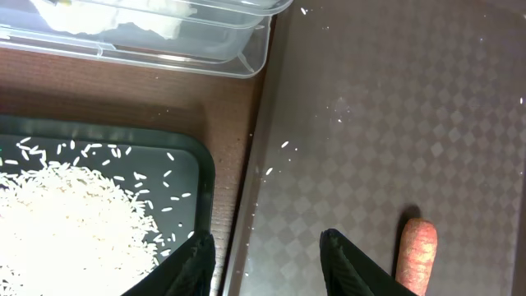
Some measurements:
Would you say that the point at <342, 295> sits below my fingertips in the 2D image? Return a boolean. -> true
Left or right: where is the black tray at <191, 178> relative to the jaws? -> left
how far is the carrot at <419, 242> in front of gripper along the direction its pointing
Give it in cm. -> about 9.1 centimeters
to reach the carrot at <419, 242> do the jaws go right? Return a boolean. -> true
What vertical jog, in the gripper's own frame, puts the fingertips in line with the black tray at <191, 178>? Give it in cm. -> 3.6 centimeters down
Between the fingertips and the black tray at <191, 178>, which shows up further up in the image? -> the black tray at <191, 178>
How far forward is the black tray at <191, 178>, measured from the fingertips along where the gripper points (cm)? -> about 9.8 centimeters
